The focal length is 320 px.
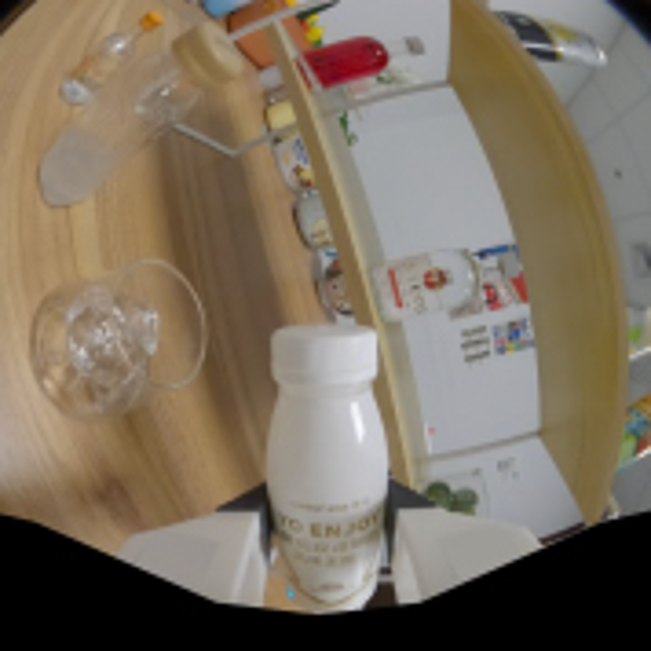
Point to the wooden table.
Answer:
(20, 466)

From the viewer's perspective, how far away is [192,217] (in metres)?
0.29

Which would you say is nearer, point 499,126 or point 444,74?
point 499,126

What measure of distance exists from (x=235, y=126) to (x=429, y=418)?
206.5 centimetres

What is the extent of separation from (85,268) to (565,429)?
0.44 metres

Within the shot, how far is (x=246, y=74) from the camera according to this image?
20.13 inches

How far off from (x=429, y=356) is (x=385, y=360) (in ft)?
6.26

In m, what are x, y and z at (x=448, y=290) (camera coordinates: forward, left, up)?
(0.181, -0.073, 0.021)

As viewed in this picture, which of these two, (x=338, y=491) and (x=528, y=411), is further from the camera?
(x=528, y=411)

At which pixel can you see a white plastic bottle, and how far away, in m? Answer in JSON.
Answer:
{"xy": [327, 448], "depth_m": 0.092}

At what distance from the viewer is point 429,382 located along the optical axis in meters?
2.00

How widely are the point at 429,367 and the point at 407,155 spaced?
1392 millimetres

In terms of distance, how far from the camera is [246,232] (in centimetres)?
39.6

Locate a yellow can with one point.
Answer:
(649, 426)

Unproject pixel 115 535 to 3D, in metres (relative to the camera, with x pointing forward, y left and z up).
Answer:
(0.130, 0.129, -0.131)

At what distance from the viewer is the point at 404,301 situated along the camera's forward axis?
18.9 cm

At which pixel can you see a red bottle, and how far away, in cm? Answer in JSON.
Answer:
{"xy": [349, 60], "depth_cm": 17.1}

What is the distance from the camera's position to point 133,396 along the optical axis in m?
0.13

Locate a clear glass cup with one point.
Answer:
[107, 341]

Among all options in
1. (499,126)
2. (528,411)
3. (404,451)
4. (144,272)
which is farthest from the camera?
(528,411)

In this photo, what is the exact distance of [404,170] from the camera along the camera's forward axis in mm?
1838

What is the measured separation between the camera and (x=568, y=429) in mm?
234
